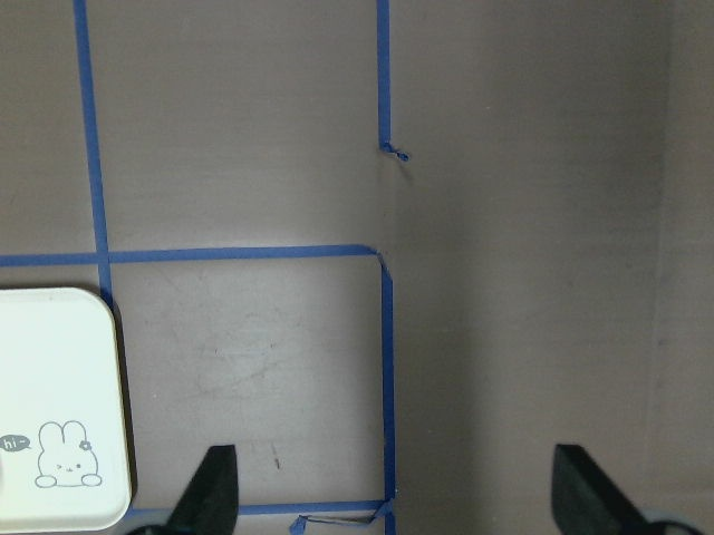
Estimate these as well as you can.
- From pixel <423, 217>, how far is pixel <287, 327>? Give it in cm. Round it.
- 15 cm
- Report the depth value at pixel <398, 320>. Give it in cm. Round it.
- 45 cm
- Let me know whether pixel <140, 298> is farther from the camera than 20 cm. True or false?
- True
